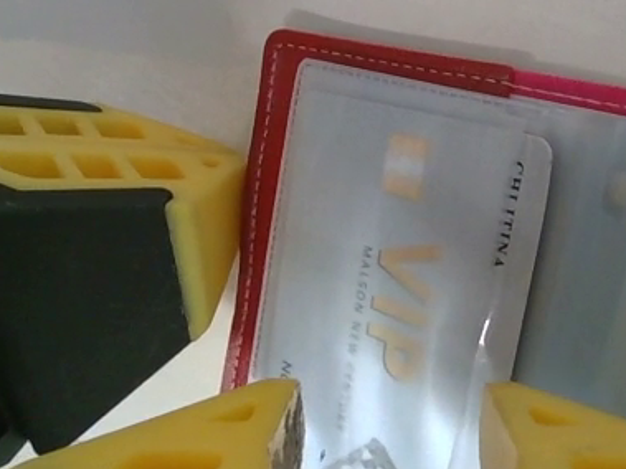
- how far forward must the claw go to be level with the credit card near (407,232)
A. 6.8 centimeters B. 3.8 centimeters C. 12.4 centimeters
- B. 3.8 centimeters
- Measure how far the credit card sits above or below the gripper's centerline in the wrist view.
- up by 0.7 centimeters
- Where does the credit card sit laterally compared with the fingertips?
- right by 0.3 centimeters
